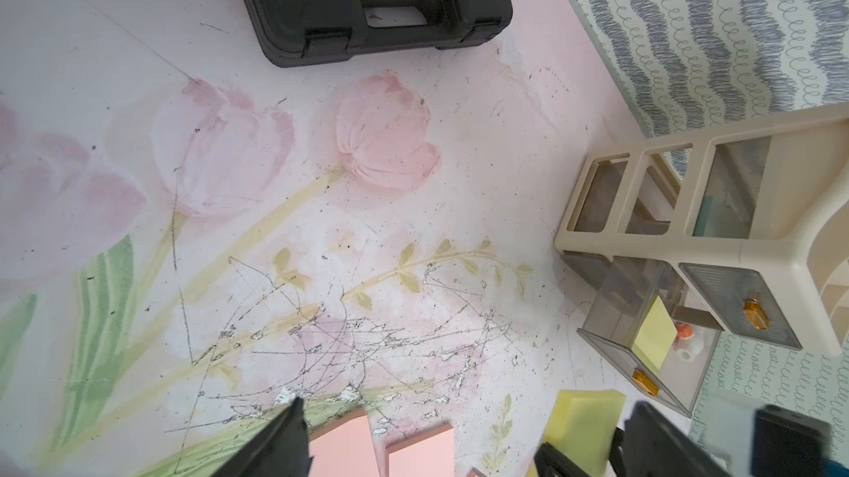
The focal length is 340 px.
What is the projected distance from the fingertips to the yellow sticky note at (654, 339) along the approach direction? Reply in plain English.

Estimated 259 mm.

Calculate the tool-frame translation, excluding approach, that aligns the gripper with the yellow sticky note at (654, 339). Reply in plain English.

It's 233 mm right and 215 mm down in the gripper's frame.

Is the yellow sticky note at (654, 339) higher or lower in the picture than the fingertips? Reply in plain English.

In the picture, the yellow sticky note at (654, 339) appears higher than the fingertips.

